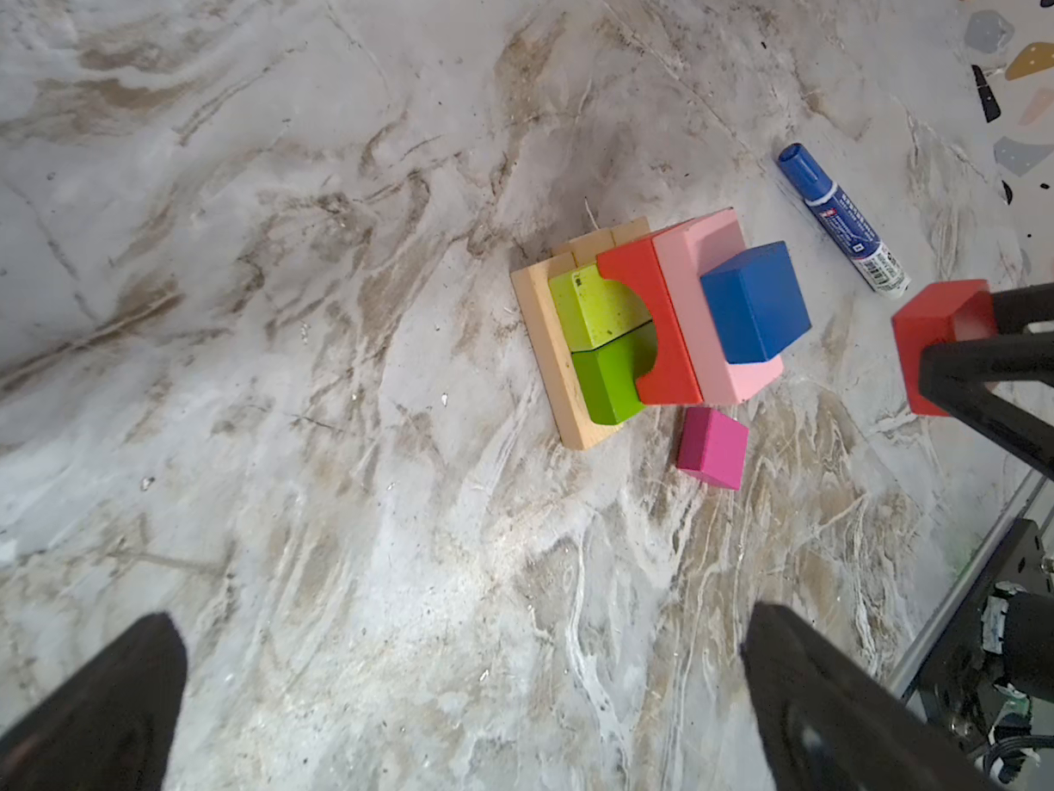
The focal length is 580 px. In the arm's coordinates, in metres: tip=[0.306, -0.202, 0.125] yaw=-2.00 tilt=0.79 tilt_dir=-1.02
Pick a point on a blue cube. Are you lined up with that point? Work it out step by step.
Blue cube: pixel (755, 302)
Where the gripper would land, going straight down: (293, 534)
Error right in the picture ≈ 0.120 m
Error up in the picture ≈ 0.068 m
Picture right, in the arm's axes = (cos(yaw), sin(yaw)) = (cos(-2.00), sin(-2.00)) = (-0.416, -0.909)
Picture up, in the arm's axes = (-sin(yaw), cos(yaw)) = (0.909, -0.416)
Move = error right × picture right + error up × picture up = 0.120 × (-0.416, -0.909) + 0.068 × (0.909, -0.416) = (0.012, -0.137) m
Target = tip + move = (0.306, -0.202) + (0.012, -0.137) = (0.318, -0.339) m
Length of the move = √(0.012² + (-0.137)²) = 0.138 m
Lined up (within 0.02 m)? 0.138 ≥ 0.02, so no
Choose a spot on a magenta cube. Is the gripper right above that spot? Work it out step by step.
Magenta cube: pixel (712, 447)
Where the gripper would land, going straight down: (293, 534)
Error right in the picture ≈ 0.192 m
Error up in the picture ≈ 0.022 m
Picture right, in the arm's axes = (cos(yaw), sin(yaw)) = (cos(-2.00), sin(-2.00)) = (-0.416, -0.909)
Picture up, in the arm's axes = (-sin(yaw), cos(yaw)) = (0.909, -0.416)
Move = error right × picture right + error up × picture up = 0.192 × (-0.416, -0.909) + 0.022 × (0.909, -0.416) = (-0.060, -0.184) m
Target = tip + move = (0.306, -0.202) + (-0.060, -0.184) = (0.246, -0.386) m
Length of the move = √((-0.060)² + (-0.184)²) = 0.194 m
Lined up (within 0.02 m)? 0.194 ≥ 0.02, so no
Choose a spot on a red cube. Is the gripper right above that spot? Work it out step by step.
Red cube: pixel (915, 326)
Where the gripper would land, going straight down: (293, 534)
Error right in the picture ≈ 0.150 m
Error up in the picture ≈ 0.060 m
Picture right, in the arm's axes = (cos(yaw), sin(yaw)) = (cos(-2.00), sin(-2.00)) = (-0.416, -0.909)
Picture up, in the arm's axes = (-sin(yaw), cos(yaw)) = (0.909, -0.416)
Move = error right × picture right + error up × picture up = 0.150 × (-0.416, -0.909) + 0.060 × (0.909, -0.416) = (-0.008, -0.161) m
Target = tip + move = (0.306, -0.202) + (-0.008, -0.161) = (0.298, -0.363) m
Length of the move = √((-0.008)² + (-0.161)²) = 0.161 m
Lined up (within 0.02 m)? 0.161 ≥ 0.02, so no
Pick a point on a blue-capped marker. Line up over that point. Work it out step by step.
Blue-capped marker: pixel (846, 216)
Where the gripper would land, going straight down: (293, 534)
Error right in the picture ≈ 0.321 m
Error up in the picture ≈ 0.148 m
Picture right, in the arm's axes = (cos(yaw), sin(yaw)) = (cos(-2.00), sin(-2.00)) = (-0.416, -0.909)
Picture up, in the arm's axes = (-sin(yaw), cos(yaw)) = (0.909, -0.416)
Move = error right × picture right + error up × picture up = 0.321 × (-0.416, -0.909) + 0.148 × (0.909, -0.416) = (0.001, -0.353) m
Target = tip + move = (0.306, -0.202) + (0.001, -0.353) = (0.307, -0.555) m
Length of the move = √(0.001² + (-0.353)²) = 0.353 m
Lined up before moving (within 0.02 m)? 0.353 ≥ 0.02, so no
